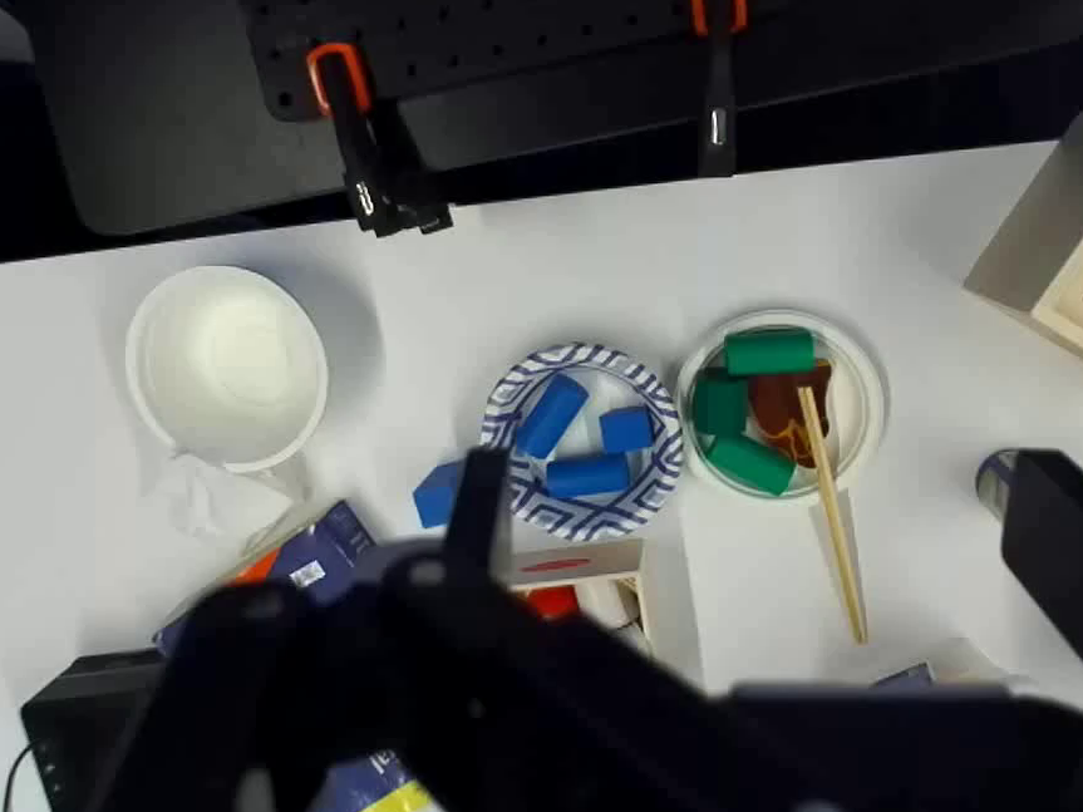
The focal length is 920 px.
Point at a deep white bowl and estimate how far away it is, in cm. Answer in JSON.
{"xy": [162, 364], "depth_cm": 66.5}
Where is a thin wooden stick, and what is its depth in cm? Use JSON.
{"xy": [840, 539], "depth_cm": 70.4}
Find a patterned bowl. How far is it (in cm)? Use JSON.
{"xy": [596, 521], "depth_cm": 68.0}
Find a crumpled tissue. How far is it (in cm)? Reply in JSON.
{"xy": [218, 498], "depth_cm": 73.1}
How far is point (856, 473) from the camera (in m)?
0.705
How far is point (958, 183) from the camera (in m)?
0.652
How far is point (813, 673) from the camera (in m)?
0.745
